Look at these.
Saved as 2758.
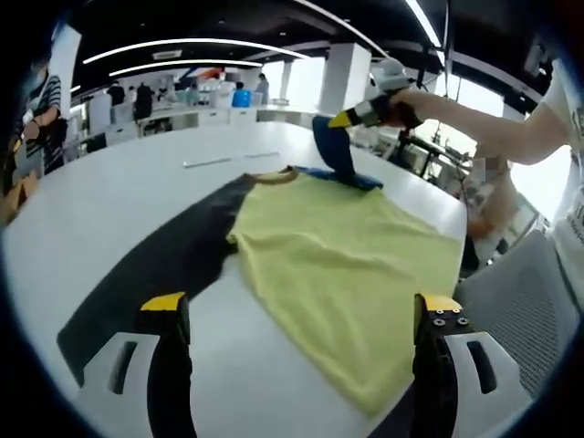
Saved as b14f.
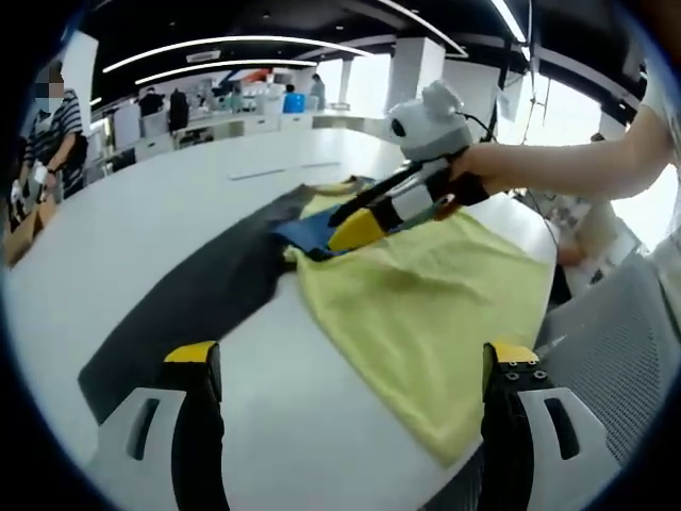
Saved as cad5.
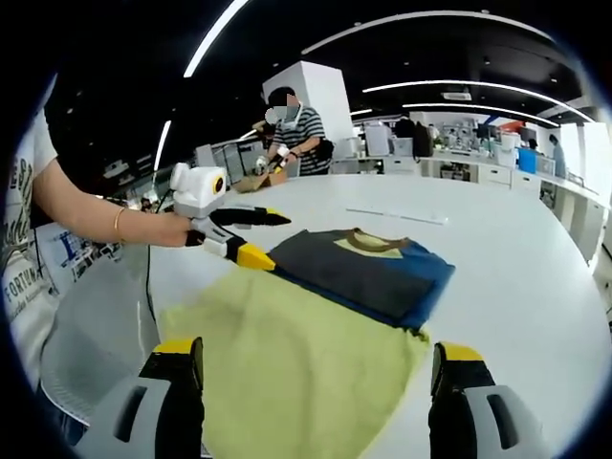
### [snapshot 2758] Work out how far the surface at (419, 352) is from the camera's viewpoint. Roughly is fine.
Depth: 0.06m.

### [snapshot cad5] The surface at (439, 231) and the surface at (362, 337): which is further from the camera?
Probably the surface at (439, 231).

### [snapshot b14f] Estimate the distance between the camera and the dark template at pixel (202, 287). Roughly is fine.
The camera is 0.20m from the dark template at pixel (202, 287).

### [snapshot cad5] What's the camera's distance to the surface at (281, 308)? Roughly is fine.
0.28m, roughly.

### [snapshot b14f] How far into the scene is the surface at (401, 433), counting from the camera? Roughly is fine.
Estimated at 0.13m.

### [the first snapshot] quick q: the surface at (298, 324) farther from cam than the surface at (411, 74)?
No.

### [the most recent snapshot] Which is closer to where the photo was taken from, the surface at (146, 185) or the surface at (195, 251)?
The surface at (195, 251) is nearer.

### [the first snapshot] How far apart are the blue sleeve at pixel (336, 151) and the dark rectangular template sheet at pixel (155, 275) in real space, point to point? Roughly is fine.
Approximately 0.39m.

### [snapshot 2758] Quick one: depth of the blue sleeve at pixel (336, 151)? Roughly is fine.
It's about 0.40m away.

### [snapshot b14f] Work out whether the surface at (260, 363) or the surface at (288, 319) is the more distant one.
It's the surface at (288, 319).

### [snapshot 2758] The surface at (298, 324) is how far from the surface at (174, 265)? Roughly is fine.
Around 0.16m.

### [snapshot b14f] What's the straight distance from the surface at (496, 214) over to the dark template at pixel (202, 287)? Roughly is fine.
Roughly 0.58m.

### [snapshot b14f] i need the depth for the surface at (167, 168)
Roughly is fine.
Approximately 0.50m.

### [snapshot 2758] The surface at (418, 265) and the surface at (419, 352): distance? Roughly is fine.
Looks like 0.23m.

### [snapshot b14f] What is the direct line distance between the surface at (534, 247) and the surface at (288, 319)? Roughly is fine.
About 0.47m.

